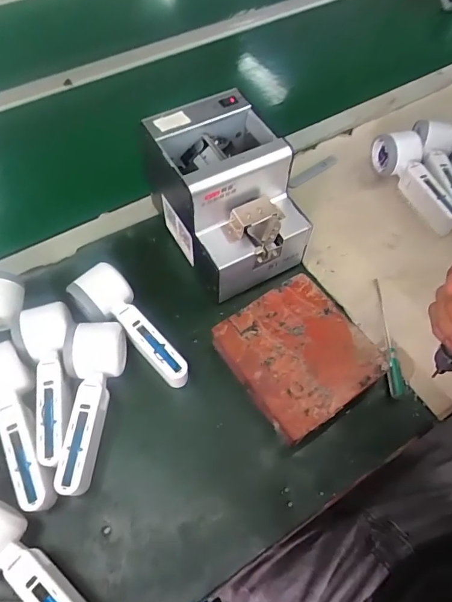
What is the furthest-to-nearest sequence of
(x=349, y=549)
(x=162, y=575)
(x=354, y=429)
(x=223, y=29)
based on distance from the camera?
(x=223, y=29)
(x=349, y=549)
(x=354, y=429)
(x=162, y=575)

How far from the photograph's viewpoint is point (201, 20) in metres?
1.389

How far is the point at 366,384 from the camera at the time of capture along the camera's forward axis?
1.402 feet

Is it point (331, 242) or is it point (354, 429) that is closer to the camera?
point (354, 429)

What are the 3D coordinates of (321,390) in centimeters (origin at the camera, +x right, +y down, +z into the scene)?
(9.5, 8.9, 42.6)

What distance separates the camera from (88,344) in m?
0.435

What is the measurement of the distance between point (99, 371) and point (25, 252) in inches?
8.27

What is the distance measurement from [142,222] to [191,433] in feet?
0.918

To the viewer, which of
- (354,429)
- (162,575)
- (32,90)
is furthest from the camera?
(32,90)

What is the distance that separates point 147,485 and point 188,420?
73mm

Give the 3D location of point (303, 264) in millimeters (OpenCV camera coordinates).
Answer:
(98, -47, 544)

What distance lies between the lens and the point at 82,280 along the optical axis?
0.474m

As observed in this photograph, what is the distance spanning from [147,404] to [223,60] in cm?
75.4

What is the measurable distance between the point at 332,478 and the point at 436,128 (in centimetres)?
49.8

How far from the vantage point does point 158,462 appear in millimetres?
433

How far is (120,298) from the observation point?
0.477 meters

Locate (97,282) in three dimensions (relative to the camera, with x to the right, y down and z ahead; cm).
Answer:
(-14.3, -2.1, 47.7)

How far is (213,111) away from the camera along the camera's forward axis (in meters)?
0.468

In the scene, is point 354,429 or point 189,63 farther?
point 189,63

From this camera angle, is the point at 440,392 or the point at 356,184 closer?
the point at 440,392

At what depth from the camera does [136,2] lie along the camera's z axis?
3.810 ft

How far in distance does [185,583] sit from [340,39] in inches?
47.33

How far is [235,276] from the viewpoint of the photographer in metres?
0.483
